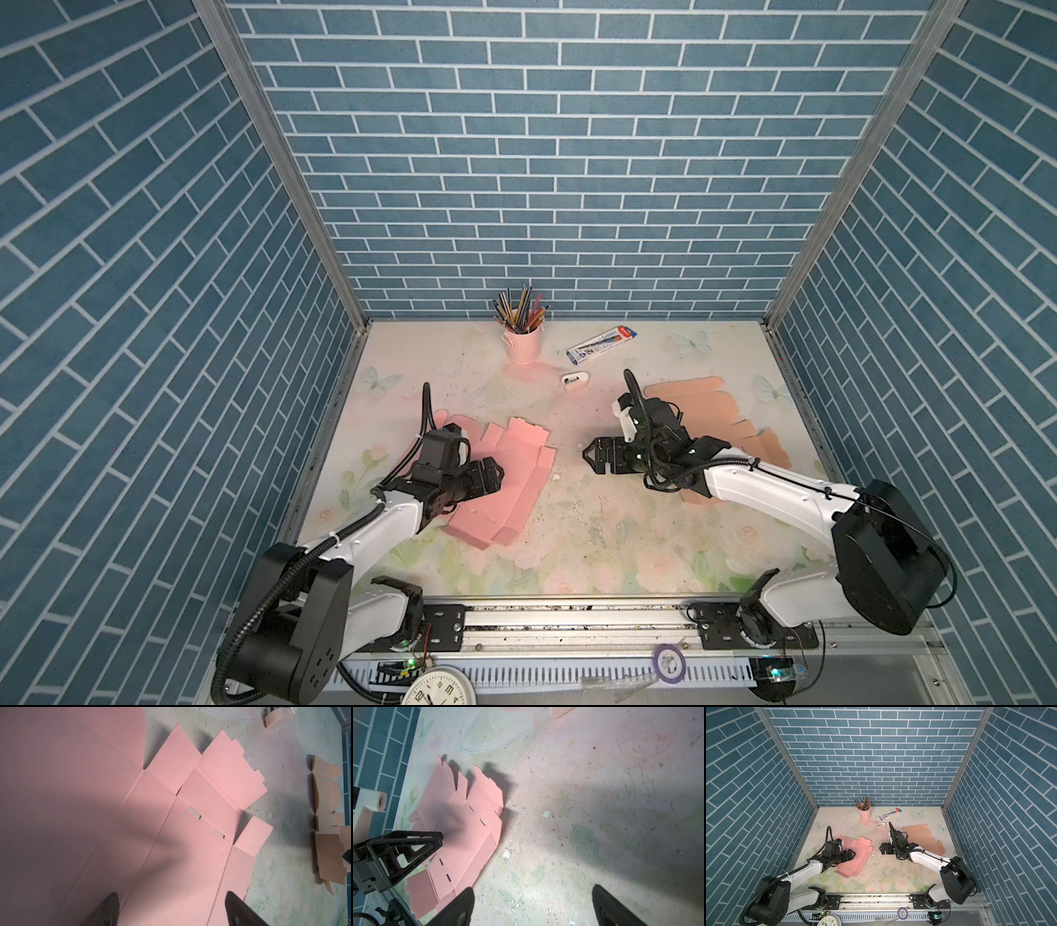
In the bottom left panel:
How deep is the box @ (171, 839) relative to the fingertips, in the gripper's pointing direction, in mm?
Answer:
~46 mm
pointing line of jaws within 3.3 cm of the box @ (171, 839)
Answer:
Yes
